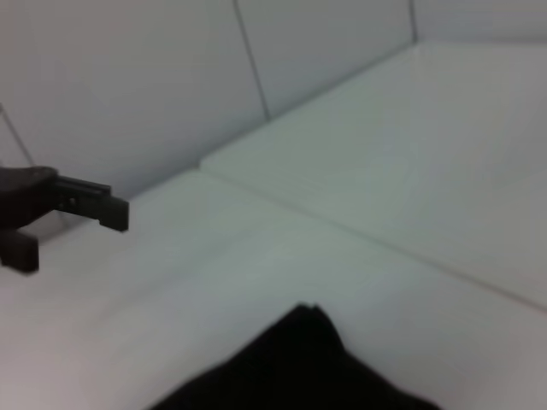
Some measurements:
how far away is the spot at pixel <450, 109> from the shirt located at <299, 368>
Use centimetres. Number only. 51.6
How far off is the shirt located at <299, 368> from whoever took this picture in centimetres? Number only. 40.8
Along the viewing direction, how far away is the spot at pixel <225, 360> in centimetres? Number only. 45.0
Depth reading at the spot at pixel <52, 237> in centimetres? Number only. 81.4
what depth is the spot at pixel <514, 166> at
Use centimetres. Number only. 59.8
How far from the spot at pixel <271, 139> is the spot at pixel <52, 237> in centimetres? Number only. 37.7
